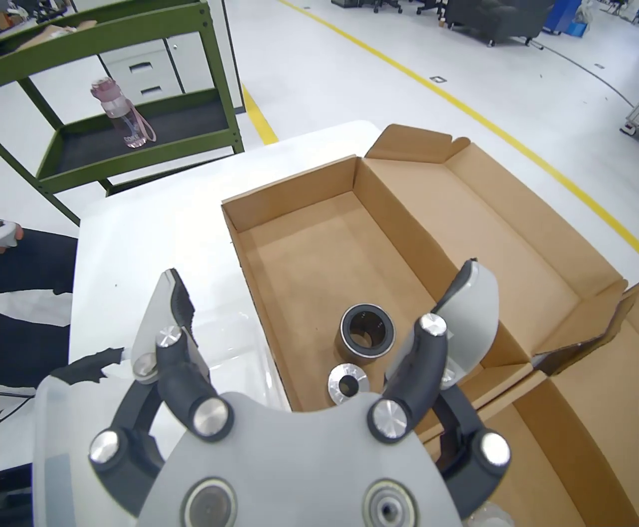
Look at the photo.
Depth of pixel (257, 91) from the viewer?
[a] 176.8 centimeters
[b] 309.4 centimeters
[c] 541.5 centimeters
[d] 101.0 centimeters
a
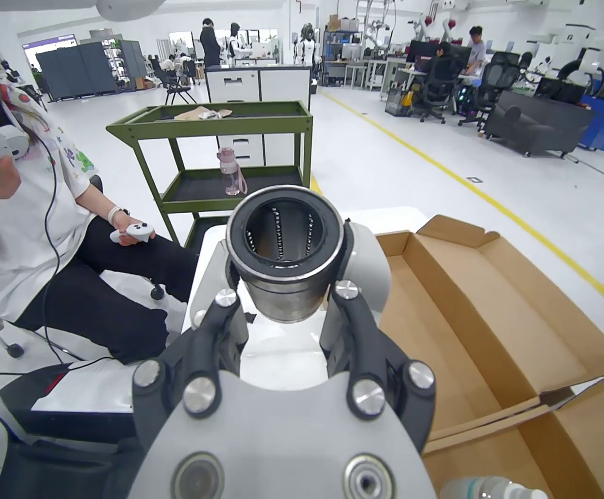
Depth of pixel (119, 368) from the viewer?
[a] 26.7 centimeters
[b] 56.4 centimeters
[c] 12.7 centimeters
b
